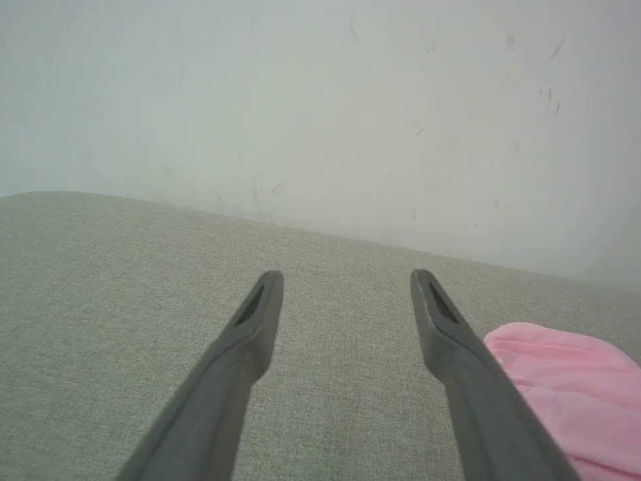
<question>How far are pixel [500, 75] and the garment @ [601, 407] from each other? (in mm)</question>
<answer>403</answer>
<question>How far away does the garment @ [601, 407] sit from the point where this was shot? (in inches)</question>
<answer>6.5</answer>
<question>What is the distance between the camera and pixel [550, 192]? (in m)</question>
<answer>0.476</answer>
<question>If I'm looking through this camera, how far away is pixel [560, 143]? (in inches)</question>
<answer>17.2</answer>
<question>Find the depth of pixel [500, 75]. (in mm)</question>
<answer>405</answer>
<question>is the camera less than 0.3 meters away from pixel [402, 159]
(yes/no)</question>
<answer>No</answer>
